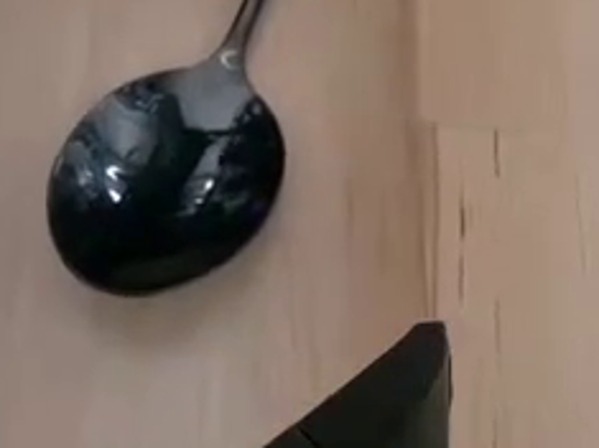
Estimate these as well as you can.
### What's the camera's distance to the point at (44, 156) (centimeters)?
20.1 centimeters

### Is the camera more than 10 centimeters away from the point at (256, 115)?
yes

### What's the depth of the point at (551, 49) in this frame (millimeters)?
229 millimeters

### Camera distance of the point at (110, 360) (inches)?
7.3 inches

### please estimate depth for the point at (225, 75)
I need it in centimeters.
20.3 centimeters

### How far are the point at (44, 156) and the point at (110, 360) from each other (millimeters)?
49 millimeters

